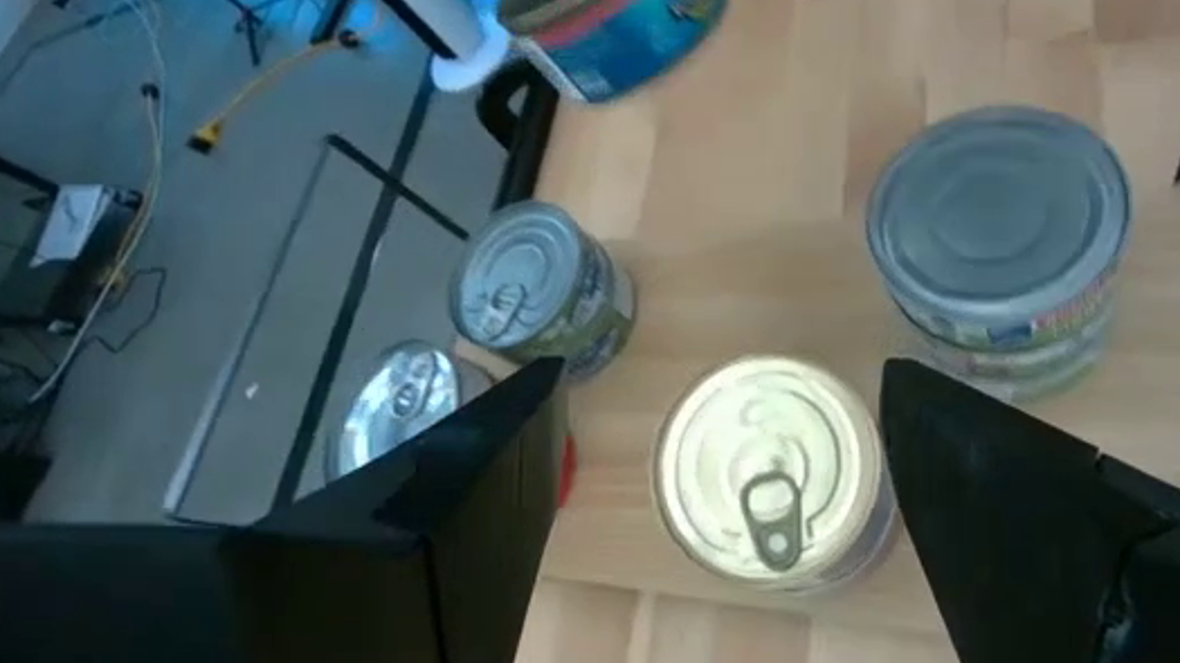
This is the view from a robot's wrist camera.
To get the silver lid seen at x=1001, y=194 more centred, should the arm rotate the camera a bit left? no
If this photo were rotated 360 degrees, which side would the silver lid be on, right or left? right
